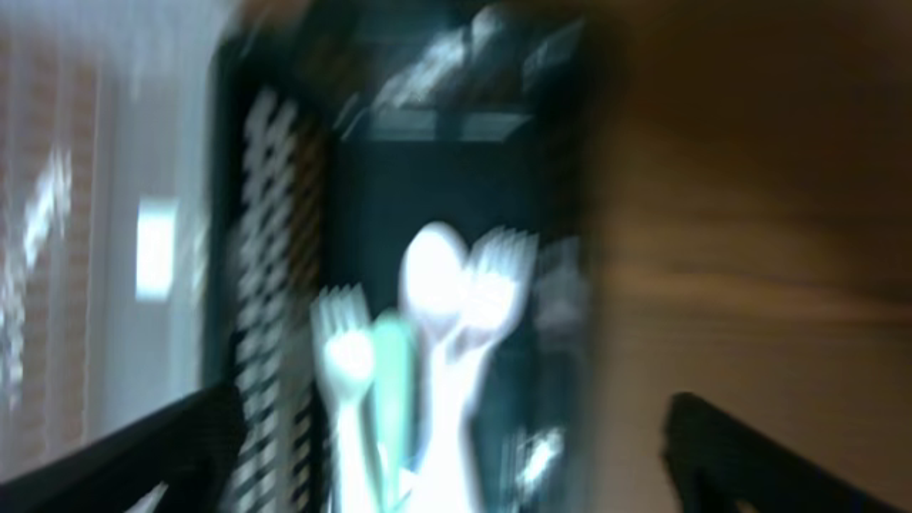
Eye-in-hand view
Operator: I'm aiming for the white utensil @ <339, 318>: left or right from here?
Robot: left
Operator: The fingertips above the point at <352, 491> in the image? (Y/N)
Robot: Y
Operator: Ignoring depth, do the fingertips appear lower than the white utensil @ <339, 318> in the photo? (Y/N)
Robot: Y
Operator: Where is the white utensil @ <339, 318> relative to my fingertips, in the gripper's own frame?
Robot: 58 mm to the left, then 56 mm down, then 128 mm forward
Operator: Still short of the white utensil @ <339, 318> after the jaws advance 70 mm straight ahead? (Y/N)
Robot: Y
